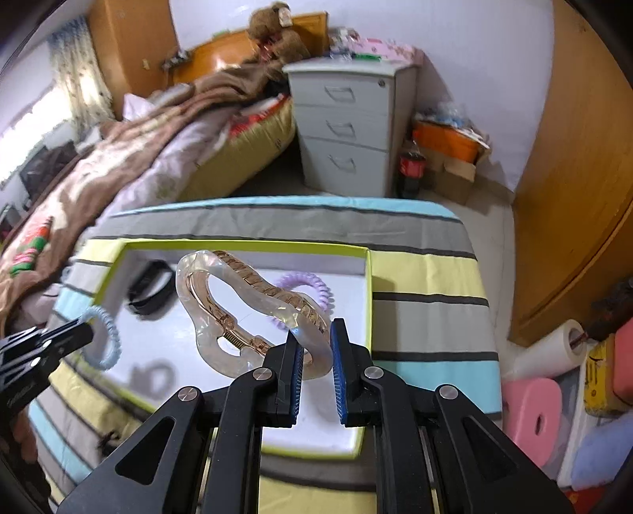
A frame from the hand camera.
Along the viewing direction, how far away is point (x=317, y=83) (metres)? 0.667 metres
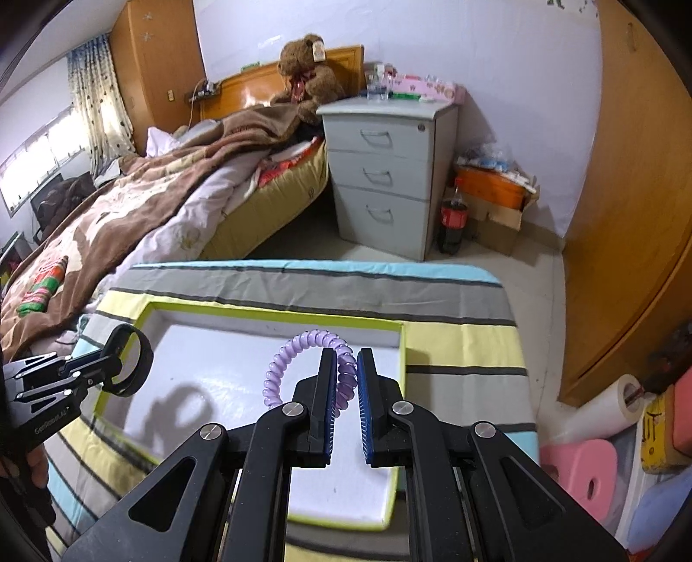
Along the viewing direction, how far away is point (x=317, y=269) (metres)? 0.297 metres
